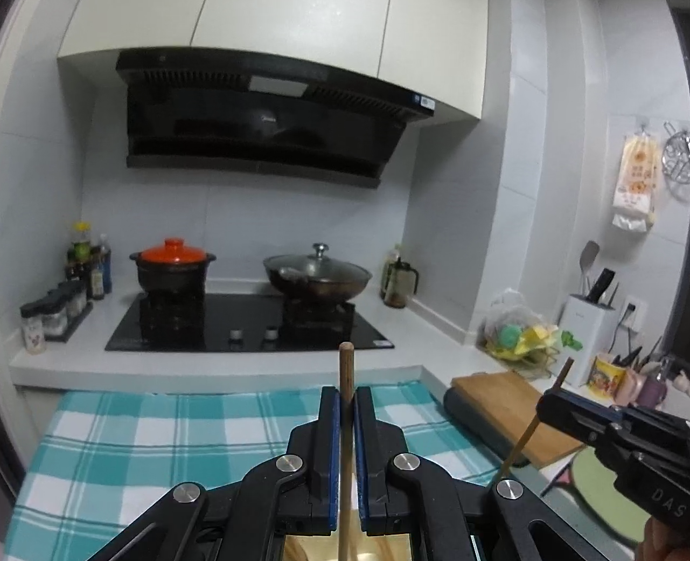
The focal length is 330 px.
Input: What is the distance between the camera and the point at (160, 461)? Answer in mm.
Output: 418 mm.
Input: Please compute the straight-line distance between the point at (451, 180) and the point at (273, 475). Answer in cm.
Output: 114.6 cm.
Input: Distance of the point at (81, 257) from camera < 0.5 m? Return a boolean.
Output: False
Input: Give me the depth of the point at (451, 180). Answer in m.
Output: 1.073 m.
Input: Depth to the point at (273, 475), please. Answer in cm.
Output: 6.7 cm.
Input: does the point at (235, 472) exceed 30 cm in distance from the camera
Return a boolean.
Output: True
